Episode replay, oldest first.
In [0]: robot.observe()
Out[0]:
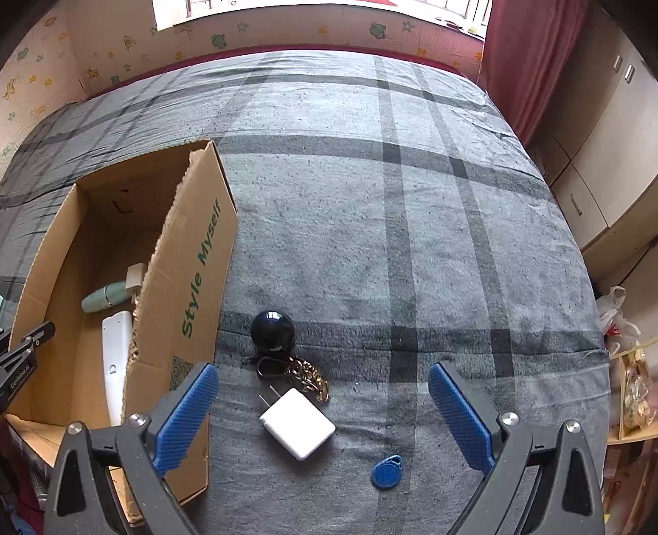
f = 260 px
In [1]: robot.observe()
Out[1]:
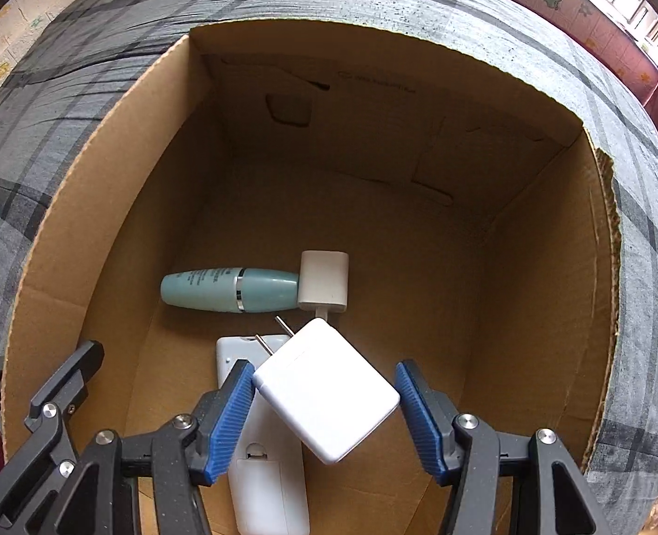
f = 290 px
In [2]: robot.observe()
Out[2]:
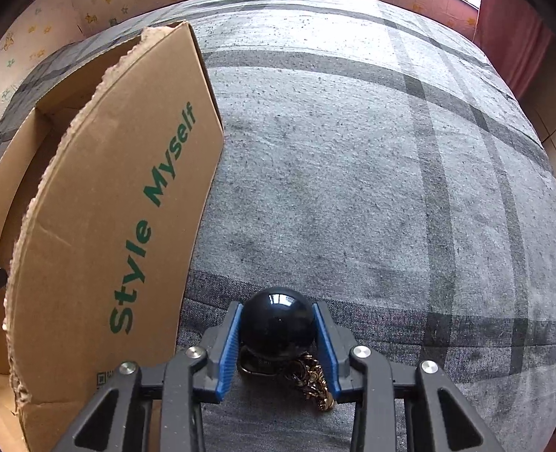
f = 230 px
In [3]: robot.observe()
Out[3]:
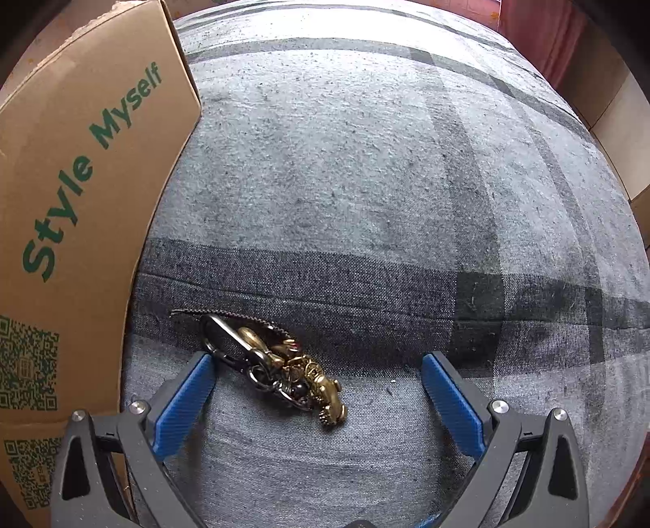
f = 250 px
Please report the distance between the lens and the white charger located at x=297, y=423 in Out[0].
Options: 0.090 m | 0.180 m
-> 0.180 m
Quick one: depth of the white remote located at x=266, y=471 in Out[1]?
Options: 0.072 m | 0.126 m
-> 0.126 m
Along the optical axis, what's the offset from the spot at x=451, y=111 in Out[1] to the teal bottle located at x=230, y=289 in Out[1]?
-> 0.029 m
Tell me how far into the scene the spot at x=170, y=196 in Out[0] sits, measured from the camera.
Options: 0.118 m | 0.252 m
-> 0.252 m
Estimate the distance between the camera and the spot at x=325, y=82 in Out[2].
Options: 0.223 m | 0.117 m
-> 0.223 m
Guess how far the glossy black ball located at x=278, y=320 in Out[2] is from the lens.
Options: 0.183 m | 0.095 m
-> 0.095 m
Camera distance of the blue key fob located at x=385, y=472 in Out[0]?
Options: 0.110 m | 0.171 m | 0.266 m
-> 0.171 m
